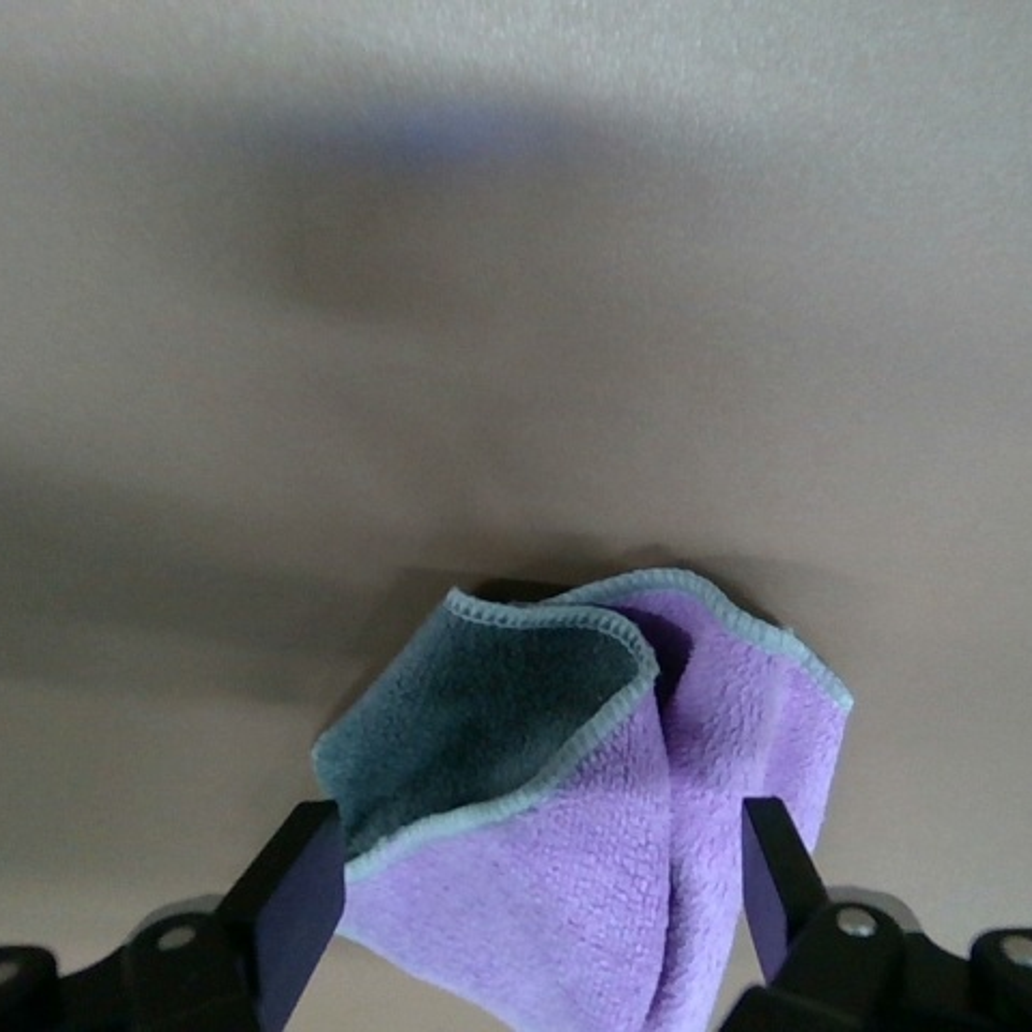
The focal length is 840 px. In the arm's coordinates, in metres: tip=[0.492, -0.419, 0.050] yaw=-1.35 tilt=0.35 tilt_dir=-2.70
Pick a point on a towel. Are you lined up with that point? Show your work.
Towel: pixel (594, 861)
Spot straight below the gripper: (540, 756)
Error right in the picture ≈ 0.011 m
Error up in the picture ≈ -0.023 m
Picture right, in the arm's axes = (cos(yaw), sin(yaw)) = (cos(-1.35), sin(-1.35)) = (0.219, -0.976)
Picture up, in the arm's axes = (-sin(yaw), cos(yaw)) = (0.976, 0.219)
Move = error right × picture right + error up × picture up = 0.011 × (0.219, -0.976) + (-0.023) × (0.976, 0.219) = (-0.020, -0.016) m
Goal = tip + move = (0.492, -0.419) + (-0.020, -0.016) = (0.472, -0.435) m
Distance to move = √((-0.020)² + (-0.016)²) = 0.026 m
Lined up (within 0.02 m)? 0.026 ≥ 0.02, so no
